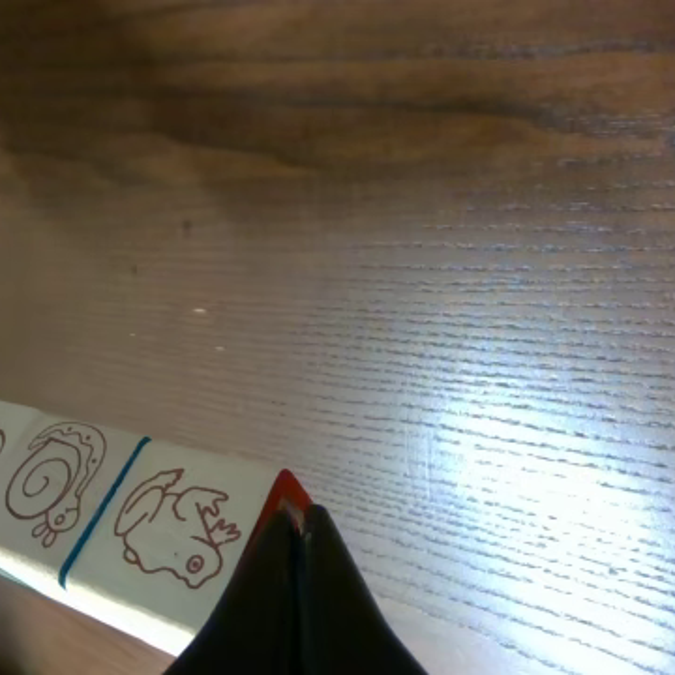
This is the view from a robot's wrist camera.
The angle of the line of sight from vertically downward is 33°.
